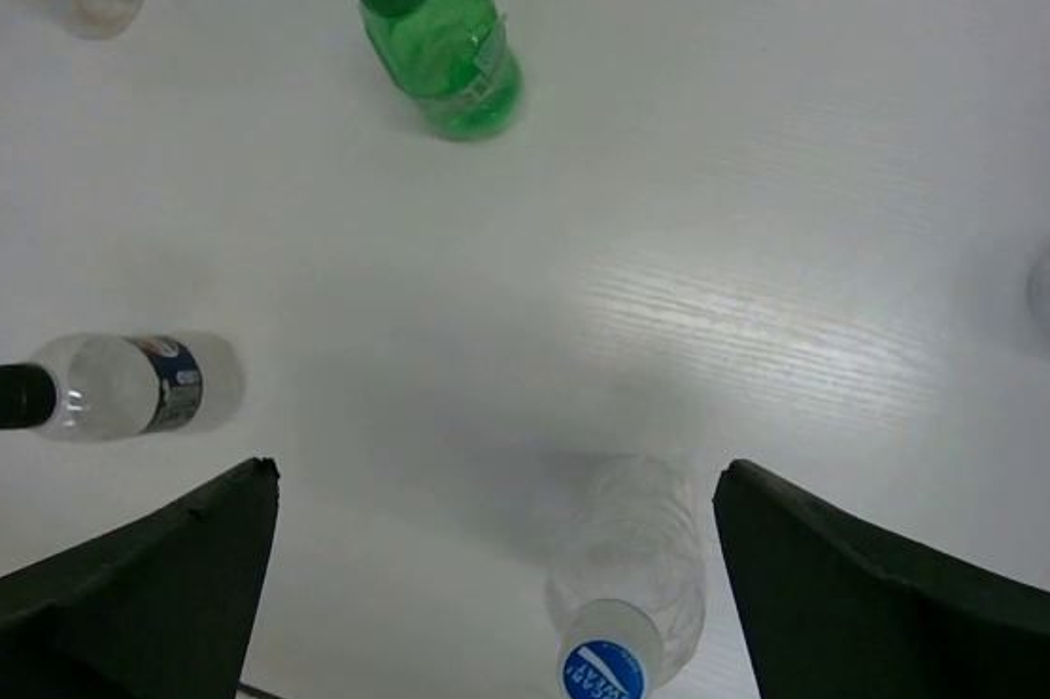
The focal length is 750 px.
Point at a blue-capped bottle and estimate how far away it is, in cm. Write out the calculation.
Location: (627, 575)
Edge pixels: (546, 588), (703, 588)
Size in the image = 703 - 546 = 157 px
Real size: about 5.9 cm
Depth = focal length * real size / size in the image = 750 * 5.9 / 157 = 28.2 cm
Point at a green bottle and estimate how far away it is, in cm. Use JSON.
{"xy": [433, 21], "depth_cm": 31.9}
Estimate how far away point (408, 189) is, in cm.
44.6
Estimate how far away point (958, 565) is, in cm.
8.8
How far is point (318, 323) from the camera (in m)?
0.461
